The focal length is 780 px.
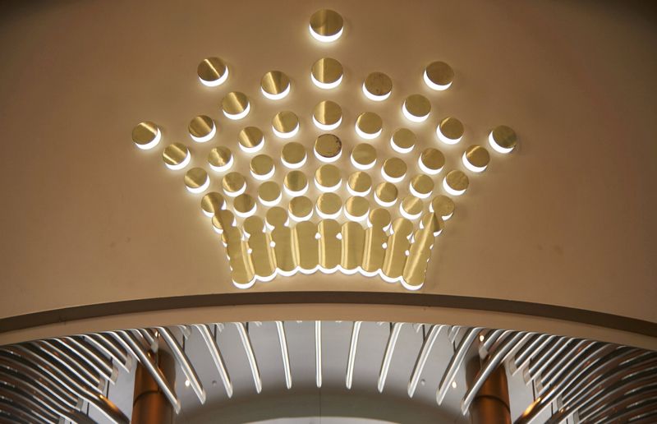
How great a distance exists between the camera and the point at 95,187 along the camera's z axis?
4352mm

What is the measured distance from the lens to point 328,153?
13.9 feet

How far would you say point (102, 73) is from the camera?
14.8 ft

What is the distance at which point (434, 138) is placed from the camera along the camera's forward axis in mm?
4312

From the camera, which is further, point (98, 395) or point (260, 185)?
point (98, 395)

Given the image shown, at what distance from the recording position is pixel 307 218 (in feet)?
13.9

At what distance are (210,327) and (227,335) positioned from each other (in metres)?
0.25

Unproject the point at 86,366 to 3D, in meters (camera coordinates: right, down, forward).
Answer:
(-1.52, 0.97, 4.93)

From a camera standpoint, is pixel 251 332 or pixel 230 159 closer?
pixel 230 159

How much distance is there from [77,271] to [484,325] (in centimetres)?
222

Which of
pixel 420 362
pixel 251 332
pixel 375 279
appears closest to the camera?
pixel 375 279

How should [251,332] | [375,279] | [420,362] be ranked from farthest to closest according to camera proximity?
[251,332]
[420,362]
[375,279]

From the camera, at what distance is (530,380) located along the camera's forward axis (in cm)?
511

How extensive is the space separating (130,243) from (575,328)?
8.05 feet

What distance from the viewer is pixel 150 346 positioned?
210 inches

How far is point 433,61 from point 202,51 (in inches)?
51.2

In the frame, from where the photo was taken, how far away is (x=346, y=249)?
4.19m

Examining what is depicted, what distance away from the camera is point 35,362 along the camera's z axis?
4.65 metres

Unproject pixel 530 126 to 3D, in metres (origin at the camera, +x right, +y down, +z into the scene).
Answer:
(1.13, -0.47, 4.36)

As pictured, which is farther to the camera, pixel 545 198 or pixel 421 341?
pixel 421 341

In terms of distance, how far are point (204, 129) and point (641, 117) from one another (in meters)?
2.47

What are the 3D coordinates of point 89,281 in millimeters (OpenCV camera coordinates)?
(-1293, 375, 4234)

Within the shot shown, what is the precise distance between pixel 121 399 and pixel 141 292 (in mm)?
2441
